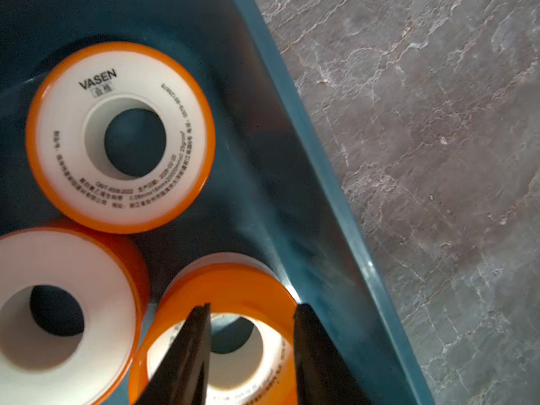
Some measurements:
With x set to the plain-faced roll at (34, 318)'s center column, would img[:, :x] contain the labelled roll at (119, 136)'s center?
No.
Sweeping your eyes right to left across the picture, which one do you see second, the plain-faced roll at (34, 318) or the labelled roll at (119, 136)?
The plain-faced roll.
